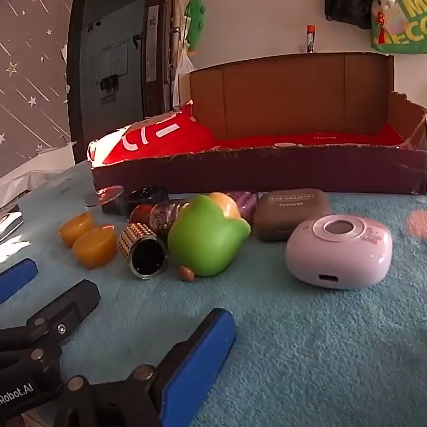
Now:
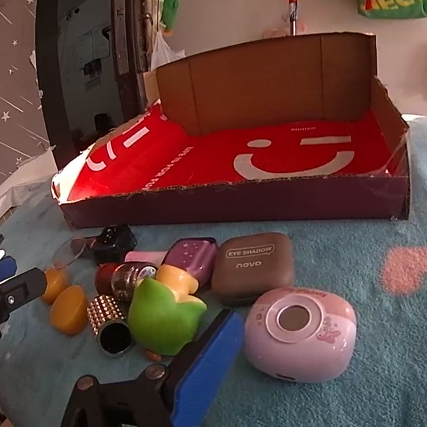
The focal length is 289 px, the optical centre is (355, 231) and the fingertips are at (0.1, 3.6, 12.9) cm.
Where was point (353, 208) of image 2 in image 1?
[379, 180]
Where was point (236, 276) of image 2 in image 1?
[278, 213]
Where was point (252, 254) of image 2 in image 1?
[294, 199]
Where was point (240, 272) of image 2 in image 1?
[282, 209]
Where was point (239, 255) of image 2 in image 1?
[281, 199]
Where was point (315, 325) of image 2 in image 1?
[359, 231]
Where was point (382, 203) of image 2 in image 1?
[405, 177]
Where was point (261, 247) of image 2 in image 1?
[302, 195]
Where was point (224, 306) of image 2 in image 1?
[261, 241]
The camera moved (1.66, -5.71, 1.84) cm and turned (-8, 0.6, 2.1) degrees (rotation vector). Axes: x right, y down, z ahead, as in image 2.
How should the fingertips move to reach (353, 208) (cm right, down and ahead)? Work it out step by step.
Same point in image 1: (379, 180)
Lens distortion: small
With the camera's turn undone = (379, 180) rotated by (8, -0.6, -2.1) degrees = (374, 136)
Disparity in y = 136 - 208 = -72 px
Pixels from centre = 136 - 231 = -95 px
Depth = (focal length × move down - pixels from centre × move ahead) / disparity = (289 × (-5.71) - (-95) × 1.84) / (-72) = (-1650.19 - (-174.8)) / (-72) = -1475.39 / (-72) = 20.5 cm
Right of the camera = (x - centre x) × depth / focal length = (353 - 355) × 20.5 / 289 = -0.1 cm
Down from the camera = (y - centre y) × depth / focal length = (208 - 231) × 20.5 / 289 = -1.6 cm
Offset = (right, down, depth) - fingertips = (-0.1, -1.6, 20.5) - (0.1, 3.6, 12.9) = (-0.2, -5.2, 7.6) cm
Between the fingers? no
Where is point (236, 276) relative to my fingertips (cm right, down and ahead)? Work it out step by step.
Same point in image 1: (278, 213)
Lens distortion: large, but it has little effect on this depth
With the camera's turn undone = (278, 213) rotated by (8, -0.6, -2.1) degrees = (272, 175)
Disparity in y = 175 - 276 = -101 px
Pixels from centre = 175 - 231 = -56 px
Depth = (focal length × move down - pixels from centre × move ahead) / disparity = (289 × (-5.71) - (-56) × 1.84) / (-101) = (-1650.19 - (-103.04)) / (-101) = -1547.15 / (-101) = 15.3 cm
Right of the camera ≈ -6.8 cm
Down from the camera ≈ 2.6 cm
Offset = (right, down, depth) - fingertips = (-6.8, 2.6, 15.3) - (0.1, 3.6, 12.9) = (-6.9, -1.0, 2.4) cm
Between the fingers? no
